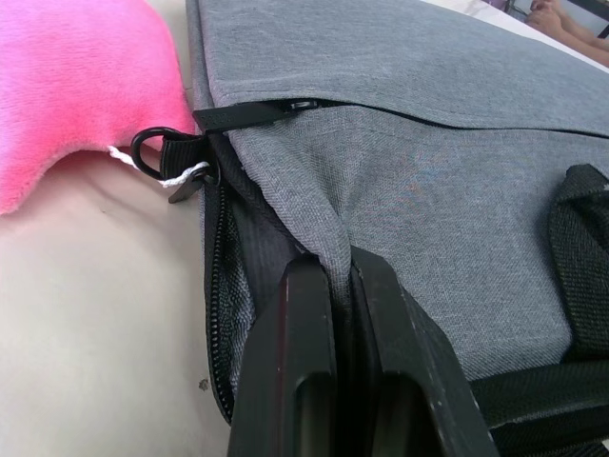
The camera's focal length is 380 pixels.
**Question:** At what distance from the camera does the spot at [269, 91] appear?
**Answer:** 12.1 cm

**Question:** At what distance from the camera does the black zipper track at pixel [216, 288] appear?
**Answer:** 9.4 cm

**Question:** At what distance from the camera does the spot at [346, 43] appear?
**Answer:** 15.5 cm

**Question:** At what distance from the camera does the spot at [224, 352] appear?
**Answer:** 8.9 cm

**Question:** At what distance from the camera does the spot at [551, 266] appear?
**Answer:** 11.2 cm

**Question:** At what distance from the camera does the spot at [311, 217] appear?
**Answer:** 8.4 cm

